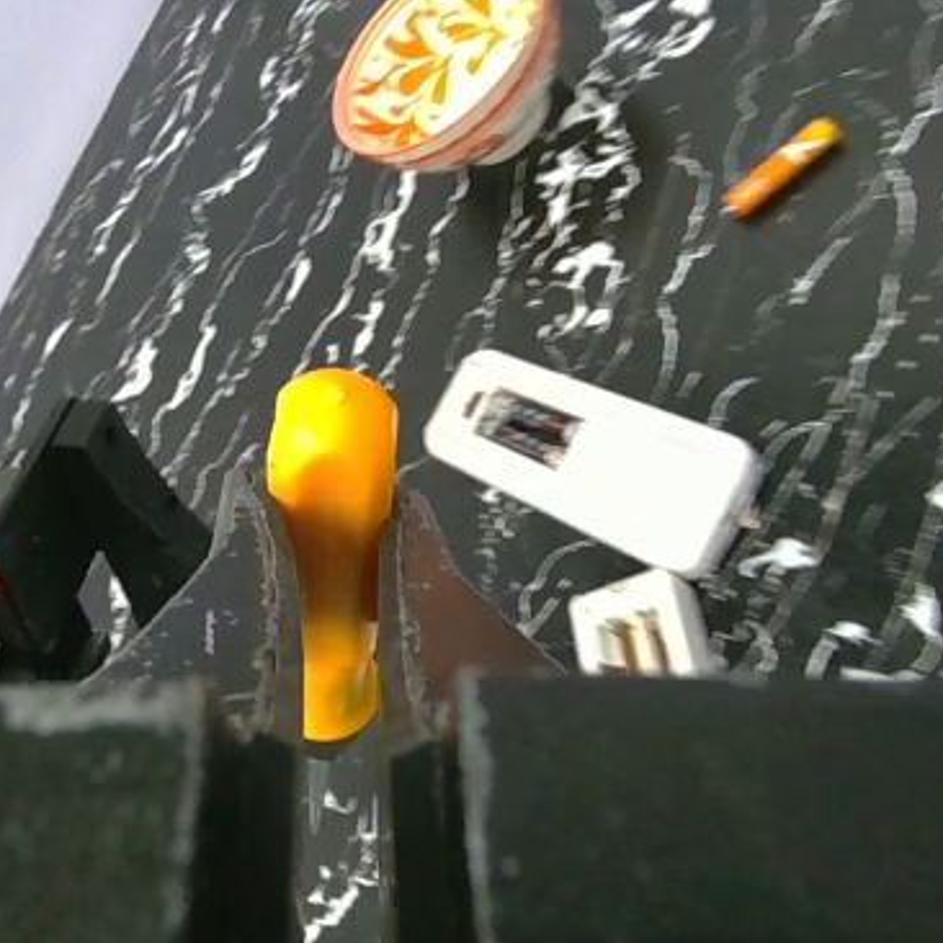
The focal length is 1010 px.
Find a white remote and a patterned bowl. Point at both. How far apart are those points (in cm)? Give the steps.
White remote: at (635, 475), depth ≈ 33.6 cm
Patterned bowl: at (447, 76), depth ≈ 49.8 cm
Gap in the image plane ≈ 18.9 cm
Depth gap = 49.8 - 33.6 = 16.2 cm
Straight-line distance = √(gap in the image plane² + depth gap²) = √(18.9² + 16.2²) = 24.9 cm
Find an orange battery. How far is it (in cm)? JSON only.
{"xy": [818, 137], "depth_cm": 36.0}
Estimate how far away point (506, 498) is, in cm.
39.3
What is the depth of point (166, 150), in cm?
71.8
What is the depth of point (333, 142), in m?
0.580
